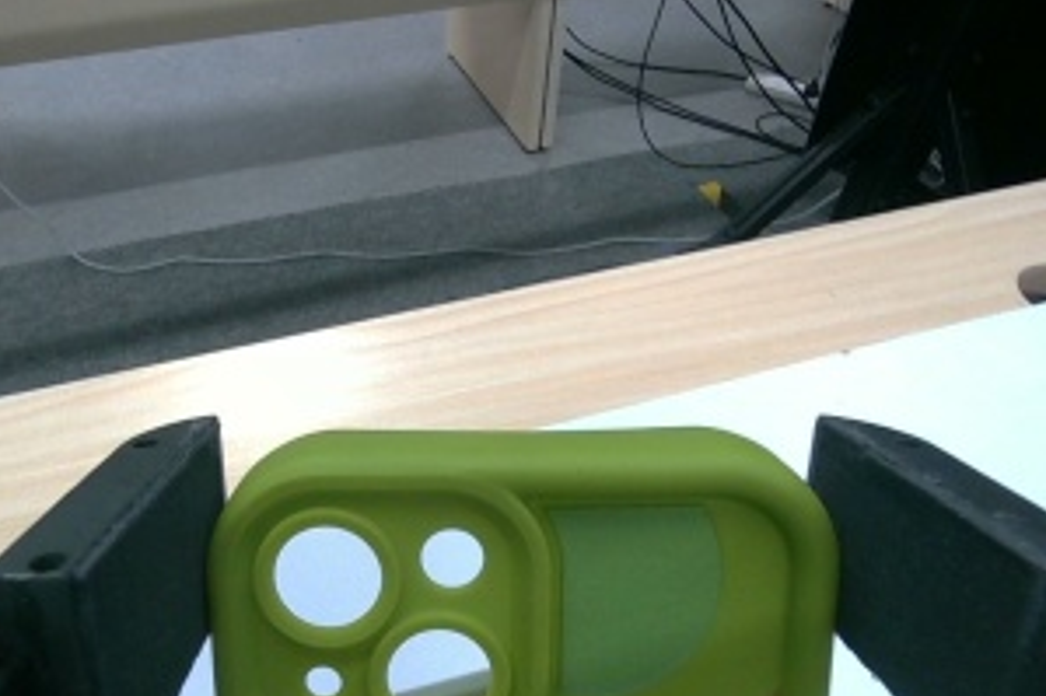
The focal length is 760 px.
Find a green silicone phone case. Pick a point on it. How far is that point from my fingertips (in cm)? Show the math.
Where the fingertips would meet: pixel (515, 457), depth ~ 11.4 cm
Green silicone phone case: pixel (638, 589), depth ~ 8.9 cm
Ahead = object depth - fingertip depth = 8.9 - 11.4 = -2.5 cm
Right of the fingertips ~ 1.2 cm
Down from the fingertips ~ 1.4 cm
Distance = sqrt(ahead**2 + right**2 + down**2) = sqrt((-2.5)**2 + 1.2**2 + 1.4**2) = 3.1 cm
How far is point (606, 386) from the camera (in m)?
0.314
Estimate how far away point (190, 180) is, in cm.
160.0
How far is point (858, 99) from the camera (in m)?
1.250
